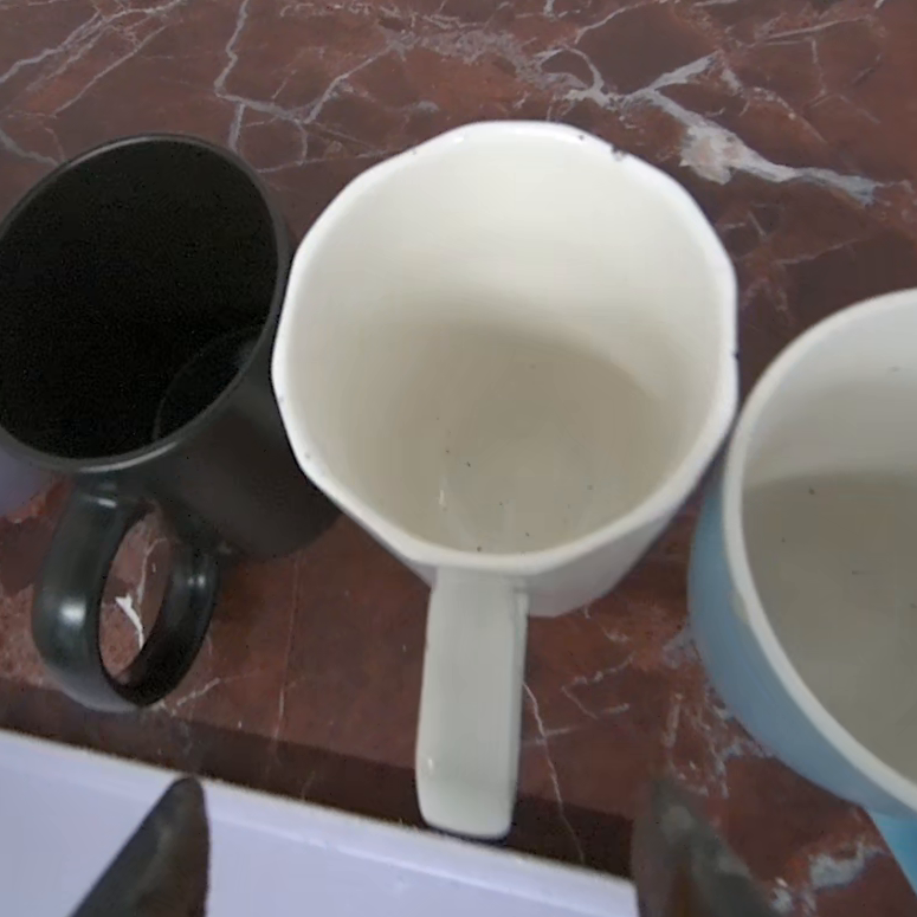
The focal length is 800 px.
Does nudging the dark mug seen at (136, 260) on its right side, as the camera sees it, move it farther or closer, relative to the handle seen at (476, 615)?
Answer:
farther
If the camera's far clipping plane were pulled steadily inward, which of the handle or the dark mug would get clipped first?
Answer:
the dark mug
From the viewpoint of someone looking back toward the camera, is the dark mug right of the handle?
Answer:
yes
